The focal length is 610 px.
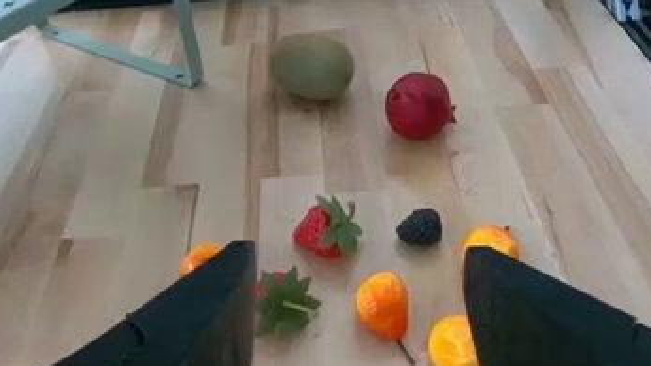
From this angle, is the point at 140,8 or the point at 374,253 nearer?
the point at 374,253

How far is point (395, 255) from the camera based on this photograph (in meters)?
0.373

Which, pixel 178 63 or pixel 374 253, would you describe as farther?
pixel 178 63

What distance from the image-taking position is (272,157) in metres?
0.446

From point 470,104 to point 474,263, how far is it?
393 mm

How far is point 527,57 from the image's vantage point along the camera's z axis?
51.9 centimetres

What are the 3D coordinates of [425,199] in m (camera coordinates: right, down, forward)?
(0.066, 0.010, 0.407)

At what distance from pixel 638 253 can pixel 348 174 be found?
0.609 ft

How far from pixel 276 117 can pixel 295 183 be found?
0.078m

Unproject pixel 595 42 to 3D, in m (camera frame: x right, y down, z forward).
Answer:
(0.233, -0.122, 0.530)

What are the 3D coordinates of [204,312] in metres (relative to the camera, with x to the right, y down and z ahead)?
(-0.015, 0.016, 0.077)

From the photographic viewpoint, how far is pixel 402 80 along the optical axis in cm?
43.5

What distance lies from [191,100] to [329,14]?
177 millimetres

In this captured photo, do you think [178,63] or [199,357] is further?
[178,63]

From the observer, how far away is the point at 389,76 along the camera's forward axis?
1.682 ft

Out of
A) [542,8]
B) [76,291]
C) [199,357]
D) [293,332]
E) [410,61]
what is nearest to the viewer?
[199,357]

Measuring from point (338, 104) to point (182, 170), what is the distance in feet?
0.442

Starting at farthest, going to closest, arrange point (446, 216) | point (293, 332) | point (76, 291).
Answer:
point (446, 216)
point (76, 291)
point (293, 332)

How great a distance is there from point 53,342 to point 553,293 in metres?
0.323

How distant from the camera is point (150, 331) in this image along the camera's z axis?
0.071 metres

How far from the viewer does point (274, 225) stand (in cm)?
39.7

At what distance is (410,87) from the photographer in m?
0.427

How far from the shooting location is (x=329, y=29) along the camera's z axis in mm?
573
